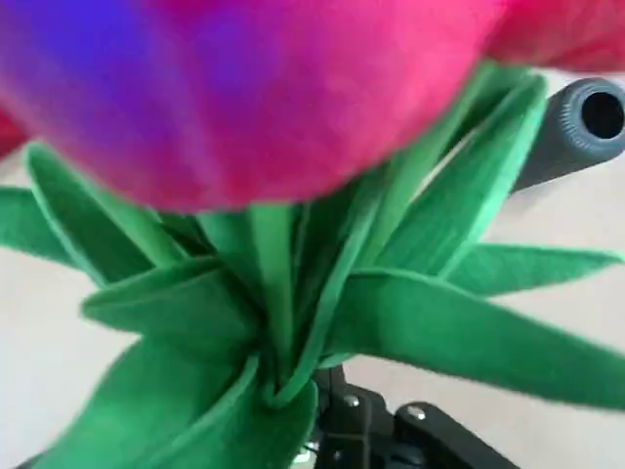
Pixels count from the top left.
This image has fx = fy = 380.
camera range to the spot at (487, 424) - 0.56 metres
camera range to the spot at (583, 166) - 0.41 metres
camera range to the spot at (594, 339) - 0.58 metres
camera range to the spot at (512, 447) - 0.56 metres
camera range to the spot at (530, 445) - 0.56 metres
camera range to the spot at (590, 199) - 0.60 metres
